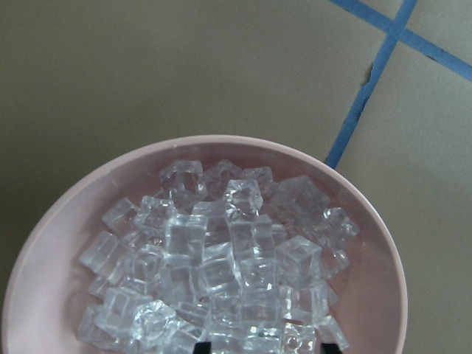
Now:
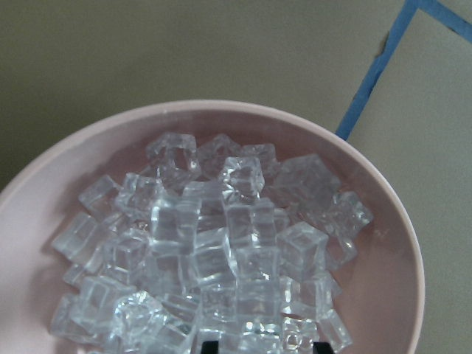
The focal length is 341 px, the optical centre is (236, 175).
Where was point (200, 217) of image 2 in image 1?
[207, 233]
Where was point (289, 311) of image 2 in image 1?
[289, 317]
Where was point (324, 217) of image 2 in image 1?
[316, 230]
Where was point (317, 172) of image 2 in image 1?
[308, 191]
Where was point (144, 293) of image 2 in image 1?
[160, 302]
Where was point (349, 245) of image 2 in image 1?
[342, 256]
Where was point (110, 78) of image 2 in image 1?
[127, 113]
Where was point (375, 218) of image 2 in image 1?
[362, 231]
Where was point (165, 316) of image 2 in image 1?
[179, 322]
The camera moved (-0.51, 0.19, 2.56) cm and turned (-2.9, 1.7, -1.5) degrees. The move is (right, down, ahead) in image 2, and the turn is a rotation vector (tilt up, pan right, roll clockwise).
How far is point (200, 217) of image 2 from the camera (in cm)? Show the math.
In image 1: (207, 233)
Lens distortion: small
Without the rotation = (207, 233) rotated by (2.9, -1.7, 1.5) degrees = (196, 215)
Shift in x = 196 - 200 = -4 px, too small to triangulate
Estimated depth: about 17.4 cm
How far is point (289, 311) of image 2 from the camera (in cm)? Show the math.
In image 1: (289, 317)
Lens distortion: small
Without the rotation = (289, 317) rotated by (2.9, -1.7, 1.5) degrees = (274, 298)
Shift in x = 274 - 289 = -15 px
Pixels from centre = 274 - 236 = 38 px
Depth = (focal length * move right - pixels from centre * move ahead) / shift = (341 * (-0.51) - 38 * 2.56) / (-15) = (-173.91 - 97.28) / (-15) = -271.19 / (-15) = 18.1 cm
